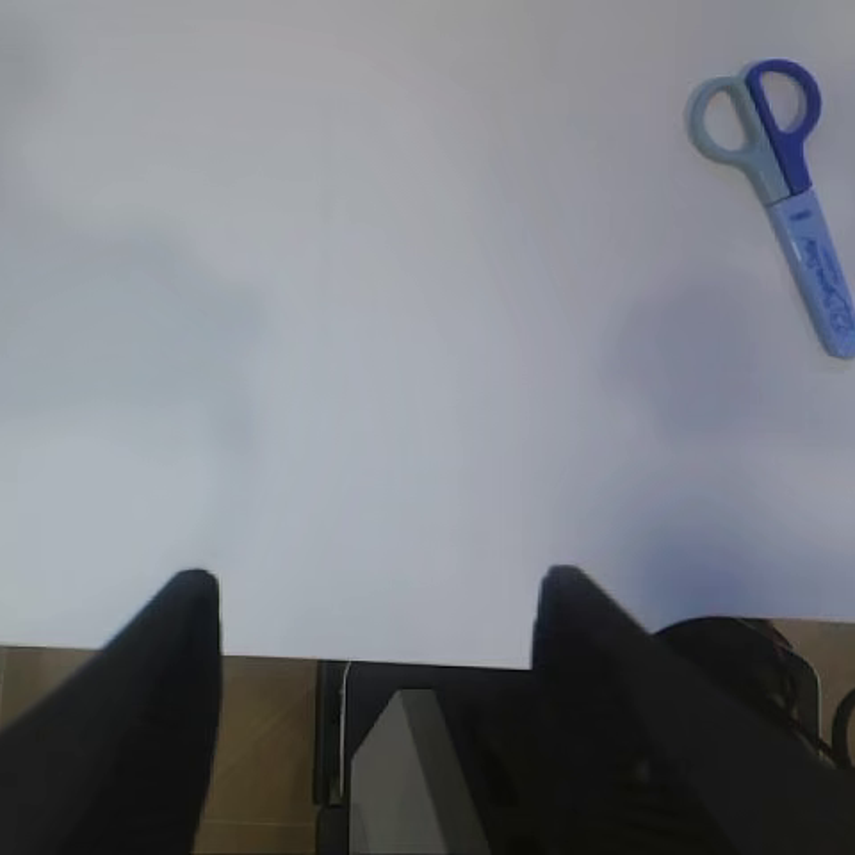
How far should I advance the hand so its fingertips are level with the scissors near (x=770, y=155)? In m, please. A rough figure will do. About 0.26 metres.
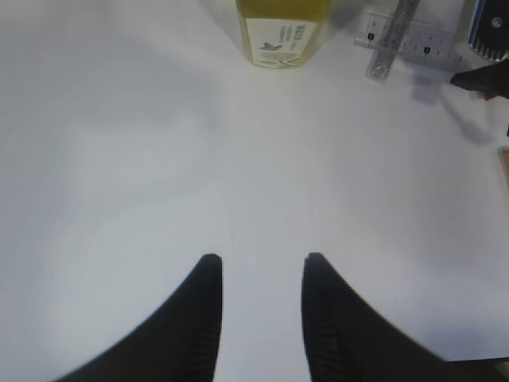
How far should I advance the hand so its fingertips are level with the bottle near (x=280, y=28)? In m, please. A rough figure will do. About 0.17 metres.
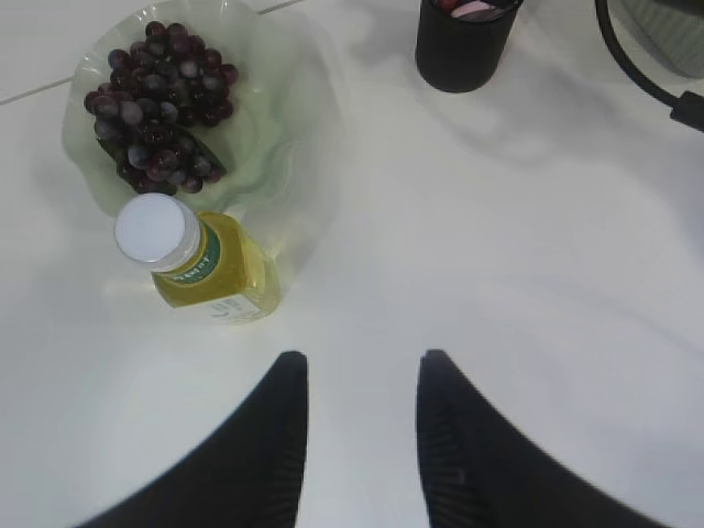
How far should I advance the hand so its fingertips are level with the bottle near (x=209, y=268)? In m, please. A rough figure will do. About 0.20 metres.
